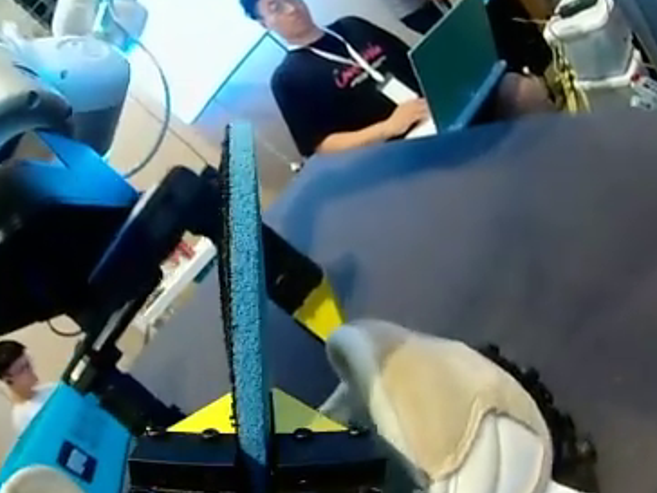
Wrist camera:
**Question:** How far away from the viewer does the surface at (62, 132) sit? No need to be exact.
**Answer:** 17 centimetres

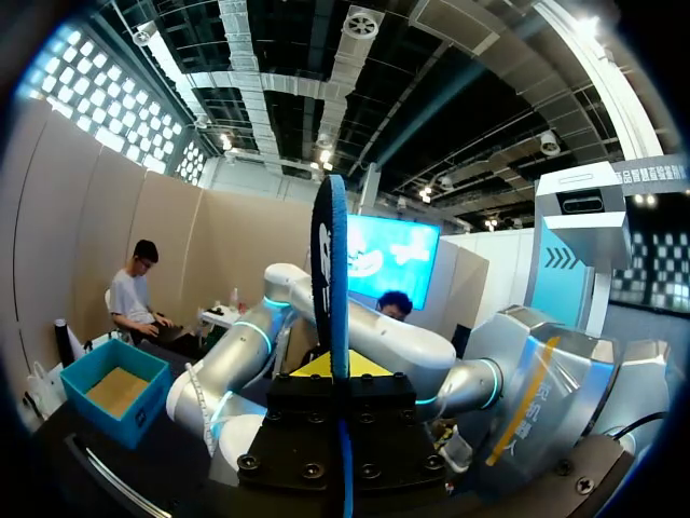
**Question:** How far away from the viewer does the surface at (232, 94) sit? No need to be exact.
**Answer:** 388 centimetres

